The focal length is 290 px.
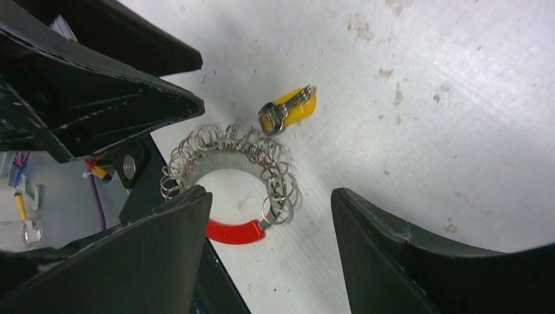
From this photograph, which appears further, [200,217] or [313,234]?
[313,234]

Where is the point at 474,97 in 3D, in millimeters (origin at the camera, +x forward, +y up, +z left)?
(145, 31, -103)

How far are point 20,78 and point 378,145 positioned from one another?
19.0cm

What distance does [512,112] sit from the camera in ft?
0.447

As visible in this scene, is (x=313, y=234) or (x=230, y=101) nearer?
(x=313, y=234)

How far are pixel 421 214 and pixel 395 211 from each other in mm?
14

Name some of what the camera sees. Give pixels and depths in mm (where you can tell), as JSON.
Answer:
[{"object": "keyring", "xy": [197, 147]}, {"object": "red sleeve", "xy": [232, 230], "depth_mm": 258}]

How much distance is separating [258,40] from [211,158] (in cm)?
11.5

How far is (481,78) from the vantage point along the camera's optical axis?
0.470 ft

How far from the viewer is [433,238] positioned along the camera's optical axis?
7.9cm

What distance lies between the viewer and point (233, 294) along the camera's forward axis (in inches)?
10.34

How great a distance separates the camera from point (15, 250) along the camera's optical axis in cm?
66.0

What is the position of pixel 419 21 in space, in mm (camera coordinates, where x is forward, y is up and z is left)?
(159, 76, -82)

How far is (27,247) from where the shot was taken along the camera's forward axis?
0.661 m

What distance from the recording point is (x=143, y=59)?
0.202 meters

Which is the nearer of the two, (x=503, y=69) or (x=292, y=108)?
(x=503, y=69)

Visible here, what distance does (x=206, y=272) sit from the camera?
285 millimetres

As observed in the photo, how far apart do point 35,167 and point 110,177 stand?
390mm
